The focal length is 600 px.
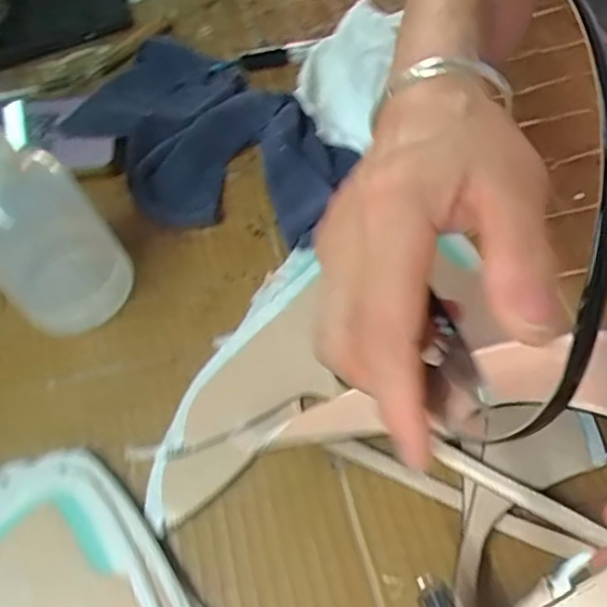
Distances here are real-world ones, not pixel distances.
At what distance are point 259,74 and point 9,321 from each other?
0.24 meters

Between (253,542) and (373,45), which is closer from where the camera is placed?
(253,542)

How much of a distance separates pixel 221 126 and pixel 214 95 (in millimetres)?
43

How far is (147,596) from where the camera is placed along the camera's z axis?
25.8cm

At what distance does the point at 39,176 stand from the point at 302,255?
147 millimetres

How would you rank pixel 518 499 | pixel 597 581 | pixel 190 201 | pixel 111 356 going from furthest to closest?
1. pixel 190 201
2. pixel 111 356
3. pixel 518 499
4. pixel 597 581

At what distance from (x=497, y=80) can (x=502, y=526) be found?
0.637 feet

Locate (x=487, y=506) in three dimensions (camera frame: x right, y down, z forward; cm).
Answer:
(8.4, 9.3, 27.2)

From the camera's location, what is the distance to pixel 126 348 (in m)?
0.34

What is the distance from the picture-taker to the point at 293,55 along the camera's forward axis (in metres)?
0.44

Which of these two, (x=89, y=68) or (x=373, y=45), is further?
(x=89, y=68)

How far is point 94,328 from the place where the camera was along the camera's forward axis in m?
0.34

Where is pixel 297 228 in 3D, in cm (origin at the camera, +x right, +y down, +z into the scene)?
(-0.4, -4.6, 36.1)

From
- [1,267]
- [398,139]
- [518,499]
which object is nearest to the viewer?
[398,139]

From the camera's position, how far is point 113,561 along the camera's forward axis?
0.873 ft

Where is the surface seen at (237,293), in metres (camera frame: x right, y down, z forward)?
(-0.039, -0.006, 0.353)

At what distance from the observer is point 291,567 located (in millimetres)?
275

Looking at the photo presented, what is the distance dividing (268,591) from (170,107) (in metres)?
0.31

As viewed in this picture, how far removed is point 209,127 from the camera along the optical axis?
39.3 centimetres

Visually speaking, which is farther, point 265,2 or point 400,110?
point 265,2

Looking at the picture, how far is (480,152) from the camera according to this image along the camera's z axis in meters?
0.20

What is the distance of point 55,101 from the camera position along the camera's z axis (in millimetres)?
431

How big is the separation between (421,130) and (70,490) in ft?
0.74
